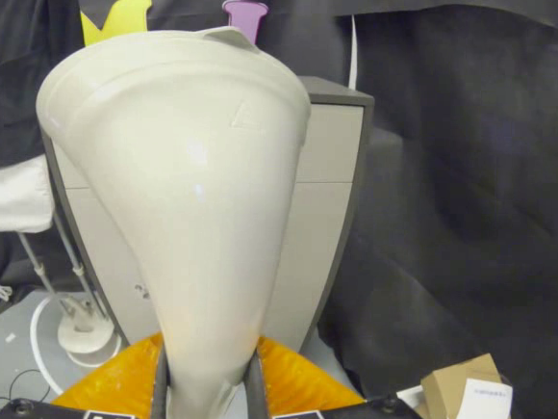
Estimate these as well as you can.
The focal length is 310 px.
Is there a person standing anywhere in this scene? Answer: No, nobody is visible in the scene.
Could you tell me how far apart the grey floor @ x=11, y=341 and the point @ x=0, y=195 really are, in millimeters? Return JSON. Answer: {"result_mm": 1066}
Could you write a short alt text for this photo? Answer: A gripper with orange fingers holds a large off-white tapered container in front of a grey cabinet.
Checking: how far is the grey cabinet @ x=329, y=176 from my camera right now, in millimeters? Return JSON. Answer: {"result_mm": 483}
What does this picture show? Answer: An off-white, flared plastic container is held up between orange gripper fingers, with a grey cabinet, black draped fabric, a white lamp-like object and a cardboard box around it.
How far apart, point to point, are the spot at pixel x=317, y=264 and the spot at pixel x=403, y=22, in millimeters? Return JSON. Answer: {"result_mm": 698}
